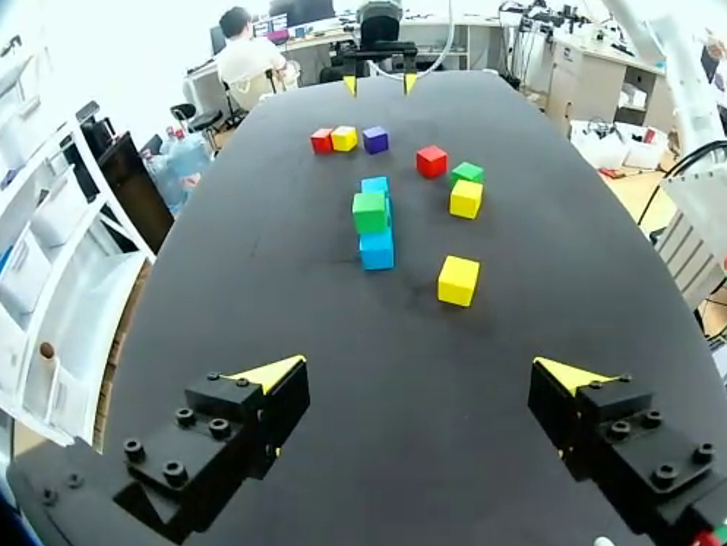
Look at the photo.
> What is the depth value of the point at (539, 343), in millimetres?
233 millimetres
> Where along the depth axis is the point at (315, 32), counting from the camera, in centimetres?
203.0 centimetres
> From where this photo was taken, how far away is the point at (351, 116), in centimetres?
57.1 centimetres
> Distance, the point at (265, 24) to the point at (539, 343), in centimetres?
308.4 centimetres
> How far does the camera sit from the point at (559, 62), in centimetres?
139.7 centimetres
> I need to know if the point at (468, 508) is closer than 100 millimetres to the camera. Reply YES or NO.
NO
